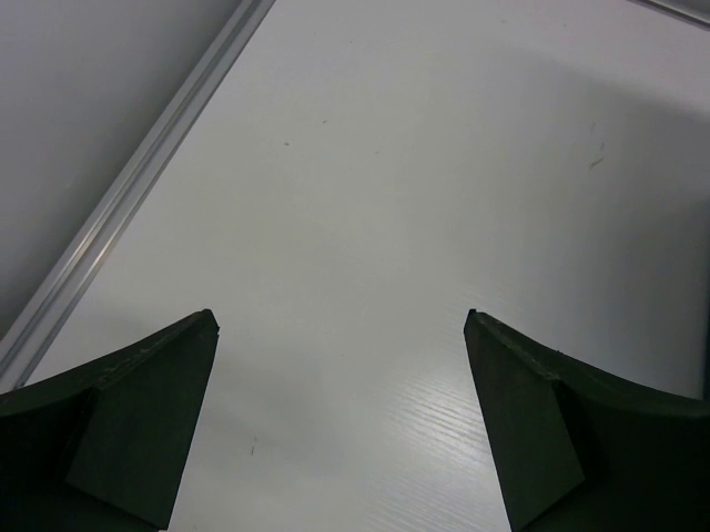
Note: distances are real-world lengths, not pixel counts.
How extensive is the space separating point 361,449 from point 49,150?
1.214ft

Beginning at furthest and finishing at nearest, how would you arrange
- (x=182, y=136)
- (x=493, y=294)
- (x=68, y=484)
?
(x=182, y=136)
(x=493, y=294)
(x=68, y=484)

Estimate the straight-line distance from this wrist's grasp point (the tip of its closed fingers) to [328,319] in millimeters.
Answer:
192

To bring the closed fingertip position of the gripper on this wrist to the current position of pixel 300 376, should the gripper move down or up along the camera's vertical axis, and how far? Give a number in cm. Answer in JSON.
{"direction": "down", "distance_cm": 6.4}

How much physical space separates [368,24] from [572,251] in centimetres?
29.3

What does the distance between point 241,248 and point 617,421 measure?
31.9 centimetres

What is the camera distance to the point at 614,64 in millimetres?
438

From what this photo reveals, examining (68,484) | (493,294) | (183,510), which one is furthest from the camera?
(493,294)

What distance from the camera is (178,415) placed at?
11.9 centimetres

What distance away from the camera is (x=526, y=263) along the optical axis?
0.365m

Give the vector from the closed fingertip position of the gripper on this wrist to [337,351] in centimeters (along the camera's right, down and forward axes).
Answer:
(-1.0, 4.7, 18.3)

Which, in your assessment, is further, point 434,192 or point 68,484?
point 434,192

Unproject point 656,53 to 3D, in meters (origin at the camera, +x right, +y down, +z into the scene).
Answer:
(0.308, -0.221, 0.446)

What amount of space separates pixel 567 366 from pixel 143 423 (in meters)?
0.096

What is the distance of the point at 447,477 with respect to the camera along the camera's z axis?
0.311 m

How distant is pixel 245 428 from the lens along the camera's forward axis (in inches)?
12.25

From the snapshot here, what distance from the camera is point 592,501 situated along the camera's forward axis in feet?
0.235

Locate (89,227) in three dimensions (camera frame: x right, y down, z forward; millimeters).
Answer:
(-226, -33, 361)

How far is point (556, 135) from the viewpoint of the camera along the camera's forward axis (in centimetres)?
40.6

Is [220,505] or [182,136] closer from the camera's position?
[220,505]

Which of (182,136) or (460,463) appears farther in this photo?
(182,136)

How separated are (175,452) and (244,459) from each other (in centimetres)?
20.8

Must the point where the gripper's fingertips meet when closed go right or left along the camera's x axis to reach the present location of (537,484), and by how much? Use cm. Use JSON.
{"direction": "right", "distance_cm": 4.5}

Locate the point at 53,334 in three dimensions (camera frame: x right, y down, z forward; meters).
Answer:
(-0.232, 0.051, 0.327)

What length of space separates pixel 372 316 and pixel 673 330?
251 millimetres

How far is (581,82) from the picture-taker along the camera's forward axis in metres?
0.428

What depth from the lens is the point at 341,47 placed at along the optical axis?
16.52 inches
